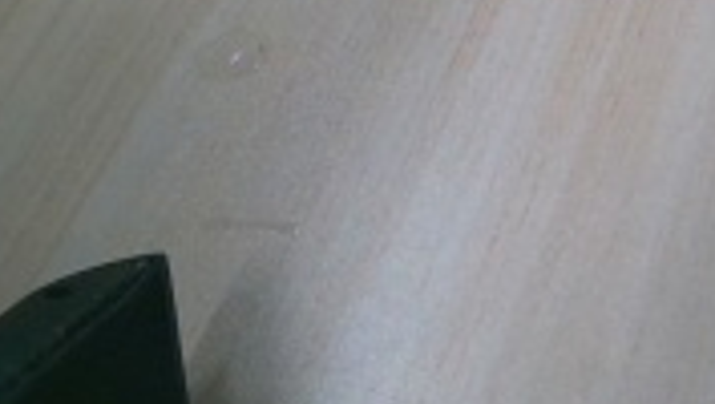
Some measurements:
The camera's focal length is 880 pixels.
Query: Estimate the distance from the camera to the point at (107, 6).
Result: I'd say 13.4 centimeters.
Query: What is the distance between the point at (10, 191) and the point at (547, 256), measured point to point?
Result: Somewhere around 6.8 centimeters.
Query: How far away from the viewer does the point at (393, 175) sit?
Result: 11.3 centimeters or so.
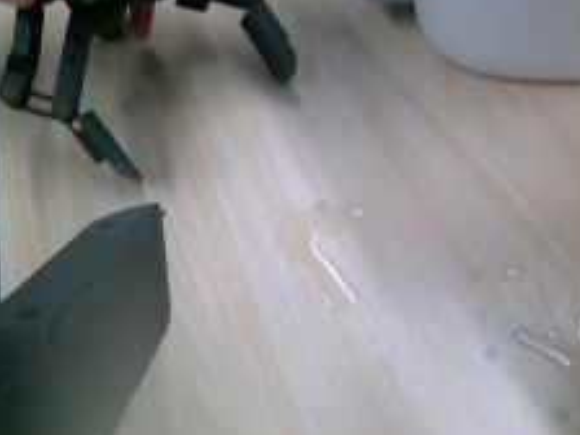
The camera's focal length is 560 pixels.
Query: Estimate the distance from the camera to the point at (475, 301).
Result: I'd say 21.7 centimeters.
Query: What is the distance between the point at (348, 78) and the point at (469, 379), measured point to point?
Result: Somewhere around 16.9 centimeters.
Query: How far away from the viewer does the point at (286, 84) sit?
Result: 30.7 centimeters or so.
